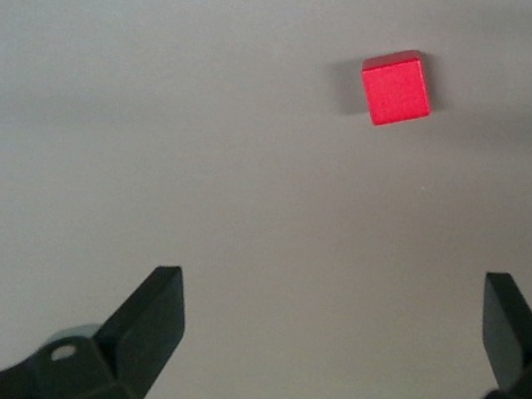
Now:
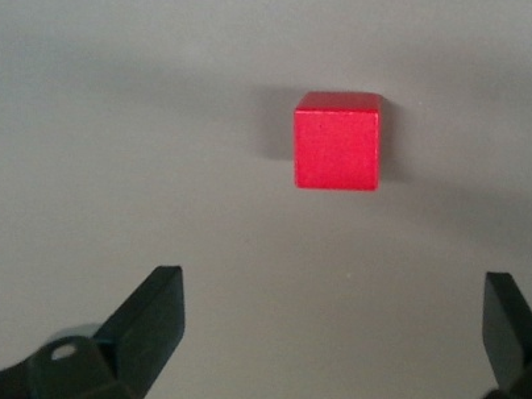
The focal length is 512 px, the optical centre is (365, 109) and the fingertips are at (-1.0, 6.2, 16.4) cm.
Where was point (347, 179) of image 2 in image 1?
[408, 111]
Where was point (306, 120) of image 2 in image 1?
[370, 76]
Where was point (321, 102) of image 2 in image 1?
[378, 62]
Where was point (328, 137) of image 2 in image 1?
[388, 85]
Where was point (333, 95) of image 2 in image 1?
[384, 57]
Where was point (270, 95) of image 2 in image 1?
[339, 68]
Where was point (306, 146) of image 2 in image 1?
[374, 95]
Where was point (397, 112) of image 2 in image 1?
[432, 59]
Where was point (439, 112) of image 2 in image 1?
[462, 52]
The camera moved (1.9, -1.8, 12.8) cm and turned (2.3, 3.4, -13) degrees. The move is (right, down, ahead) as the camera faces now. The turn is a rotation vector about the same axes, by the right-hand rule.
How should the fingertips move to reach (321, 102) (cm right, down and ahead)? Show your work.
Same point in image 1: (378, 62)
Lens distortion: small
Without the rotation = (378, 62) rotated by (-2.3, -3.4, 13) degrees = (356, 83)
Disparity in x = 356 - 321 = 35 px
Pixels from centre = 356 - 365 = -9 px
Depth = (focal length * move right - pixels from centre * move ahead) / disparity = (512 * 1.9 - (-9) * 12.8) / 35 = (972.8 - (-115.2)) / 35 = 1088 / 35 = 31.1 cm
Right of the camera = (x - centre x) * depth / focal length = (321 - 365) * 31.1 / 512 = -2.7 cm
Down from the camera = (y - centre y) * depth / focal length = (102 - 109) * 31.1 / 512 = -0.4 cm
Offset = (right, down, depth) - fingertips = (-2.7, -0.4, 31.1) - (-1.0, 6.2, 16.4) = (-1.7, -6.6, 14.7) cm
If I closed now, would that point be between the fingertips? no
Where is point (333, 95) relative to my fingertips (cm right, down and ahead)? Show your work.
Same point in image 1: (384, 57)
Lens distortion: small
Without the rotation = (384, 57) rotated by (-2.3, -3.4, 13) degrees = (363, 80)
Disparity in x = 363 - 333 = 30 px
Pixels from centre = 363 - 365 = -2 px
Depth = (focal length * move right - pixels from centre * move ahead) / disparity = (512 * 1.9 - (-2) * 12.8) / 30 = (972.8 - (-25.6)) / 30 = 998.4 / 30 = 33.3 cm
Right of the camera = (x - centre x) * depth / focal length = (333 - 365) * 33.3 / 512 = -2.1 cm
Down from the camera = (y - centre y) * depth / focal length = (95 - 109) * 33.3 / 512 = -0.9 cm
Offset = (right, down, depth) - fingertips = (-2.1, -0.9, 33.3) - (-1.0, 6.2, 16.4) = (-1.1, -7.1, 16.9) cm
If I closed now, would that point be between the fingertips? no
